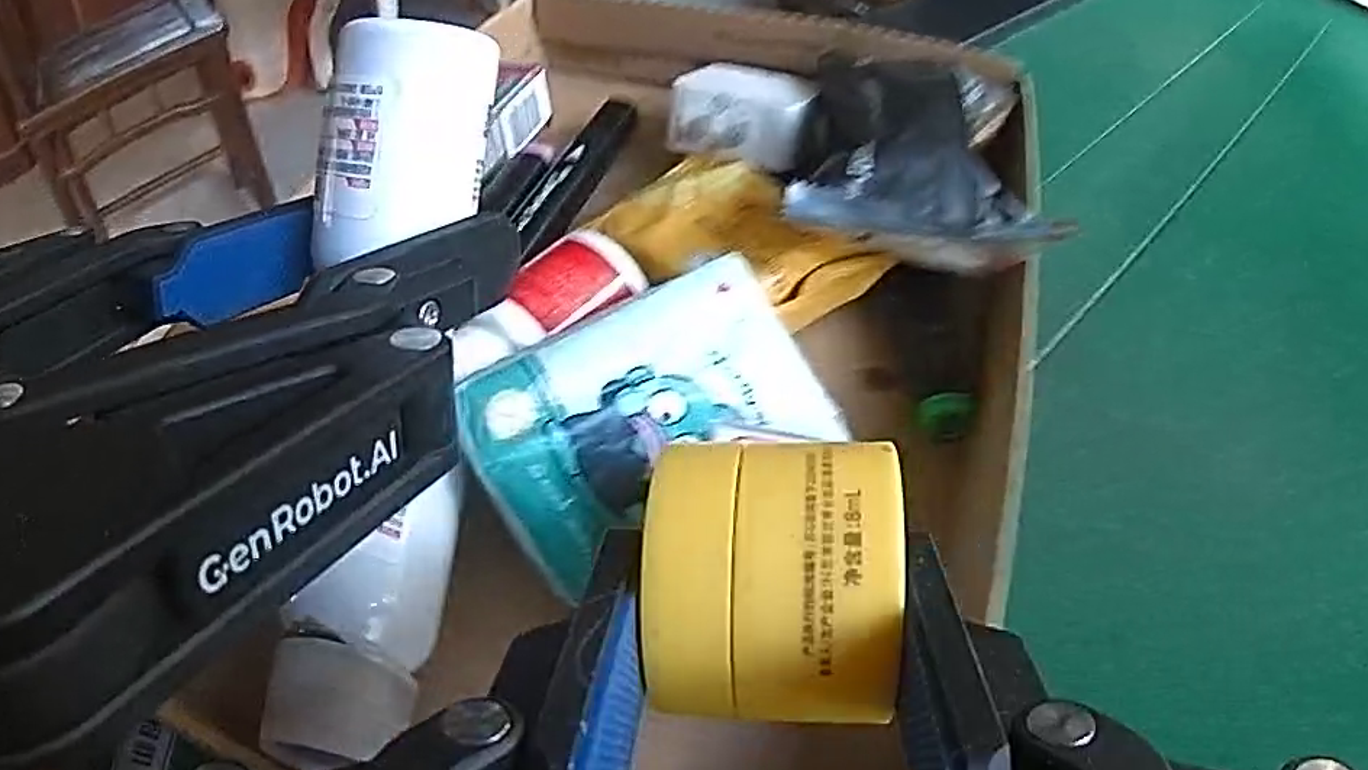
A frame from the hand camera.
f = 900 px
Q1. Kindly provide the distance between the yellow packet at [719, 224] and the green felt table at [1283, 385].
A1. About 18.6cm.

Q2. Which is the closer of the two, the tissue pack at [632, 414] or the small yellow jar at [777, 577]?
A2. Looks like the small yellow jar.

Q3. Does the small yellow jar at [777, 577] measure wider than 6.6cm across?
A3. no

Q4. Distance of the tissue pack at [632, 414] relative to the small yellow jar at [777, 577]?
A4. Just about 7.1cm.

